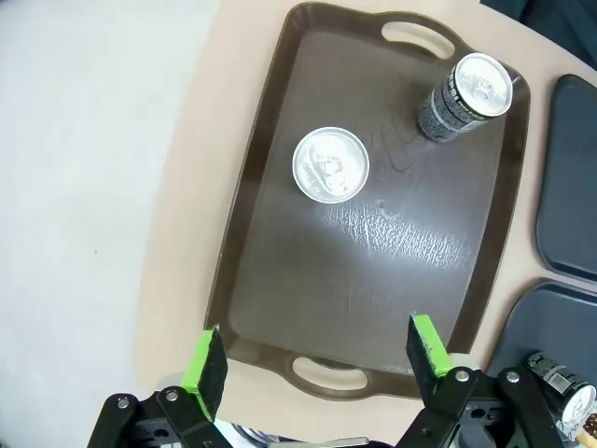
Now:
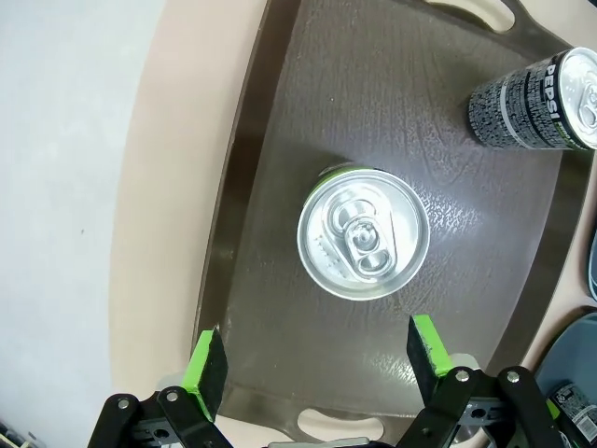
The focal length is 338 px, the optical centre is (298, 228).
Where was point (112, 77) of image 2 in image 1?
[164, 90]
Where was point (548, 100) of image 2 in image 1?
[451, 89]
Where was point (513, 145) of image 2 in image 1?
[445, 131]
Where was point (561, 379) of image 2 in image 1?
[529, 348]
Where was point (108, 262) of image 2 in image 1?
[148, 228]
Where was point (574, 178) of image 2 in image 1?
[511, 163]
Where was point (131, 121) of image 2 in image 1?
[177, 122]
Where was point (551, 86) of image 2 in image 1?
[452, 80]
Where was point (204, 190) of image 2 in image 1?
[229, 172]
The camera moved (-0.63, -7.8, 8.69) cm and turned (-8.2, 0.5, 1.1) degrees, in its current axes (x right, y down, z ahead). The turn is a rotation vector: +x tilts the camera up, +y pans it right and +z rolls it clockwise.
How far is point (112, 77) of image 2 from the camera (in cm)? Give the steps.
Match in image 1: (164, 90)
Lens distortion: too large to triangulate
Depth by eye ≈ 22.9 cm
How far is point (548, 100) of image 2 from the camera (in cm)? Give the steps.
Match in image 1: (451, 89)
Lens distortion: too large to triangulate
Depth by eye ≈ 12.0 cm
